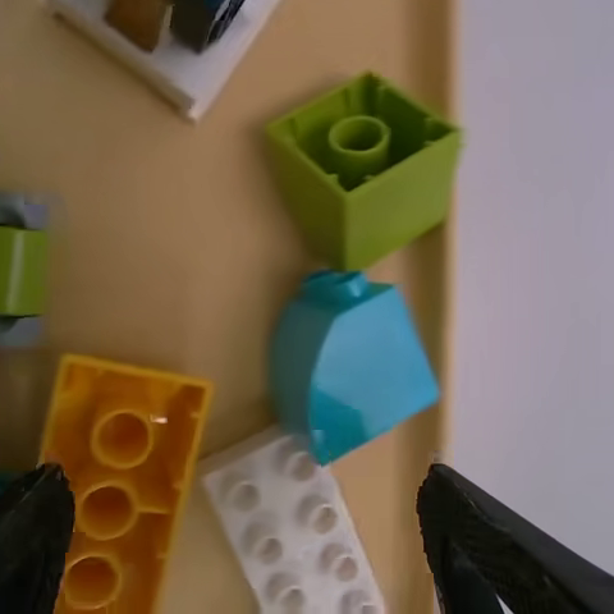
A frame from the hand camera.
the large lime-green box-shaped brick side relative to gripper (left/right) - Right.
gripper tip distance to the orange block - 3.1 cm.
the large lime-green box-shaped brick above/below tool axis (wrist cam) - Up: 5.4 cm.
